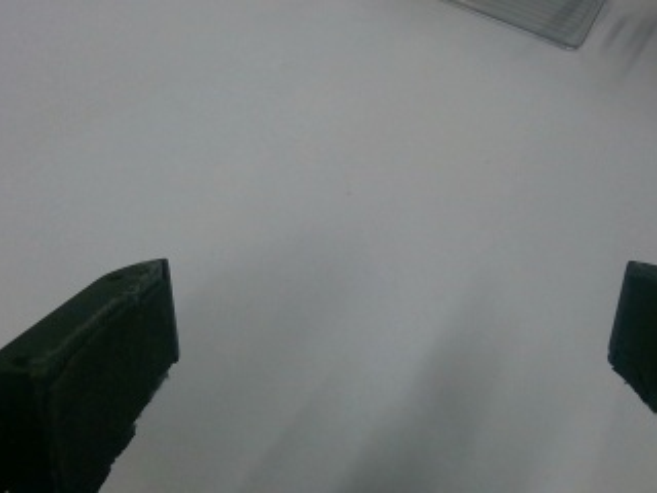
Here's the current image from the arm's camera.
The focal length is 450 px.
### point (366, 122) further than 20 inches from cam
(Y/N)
N

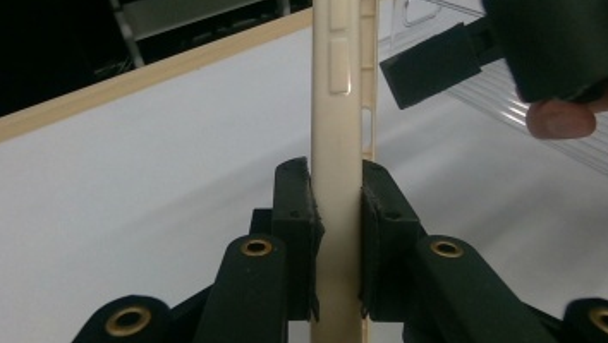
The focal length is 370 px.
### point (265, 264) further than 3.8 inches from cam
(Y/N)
N

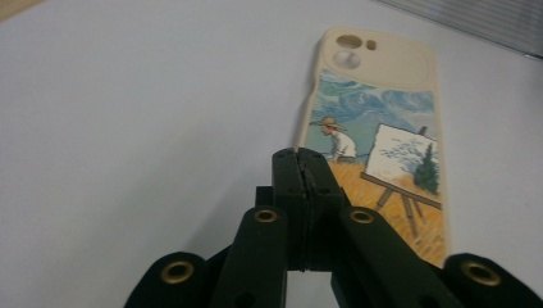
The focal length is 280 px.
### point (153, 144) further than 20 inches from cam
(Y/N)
N

